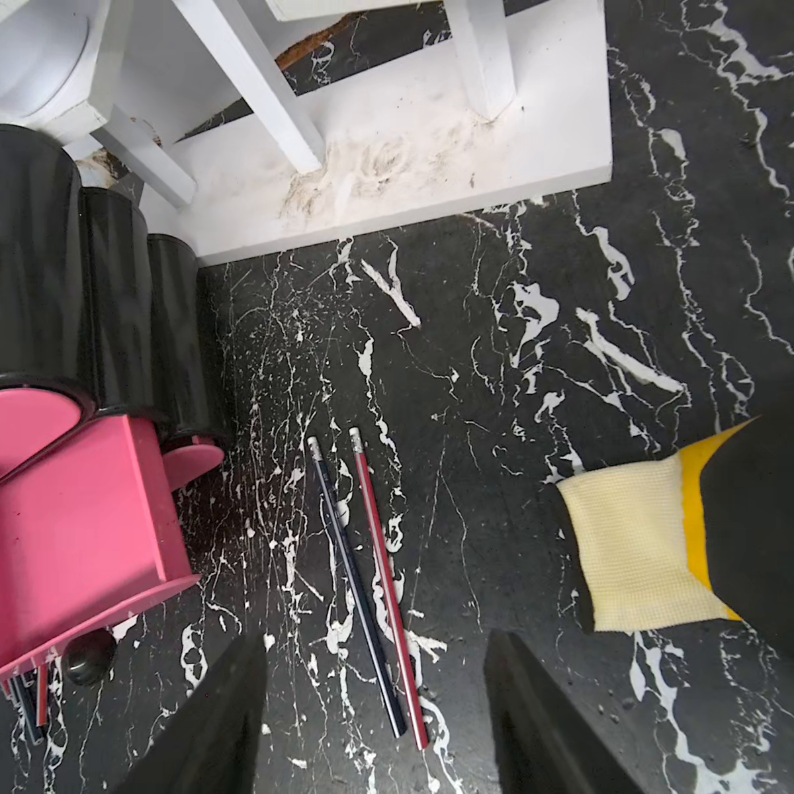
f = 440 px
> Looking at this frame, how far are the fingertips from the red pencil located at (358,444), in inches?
9.0
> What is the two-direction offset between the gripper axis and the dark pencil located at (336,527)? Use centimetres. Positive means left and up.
(3.0, -12.4)
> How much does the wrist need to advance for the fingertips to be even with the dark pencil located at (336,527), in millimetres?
180
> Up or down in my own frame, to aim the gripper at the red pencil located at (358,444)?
down
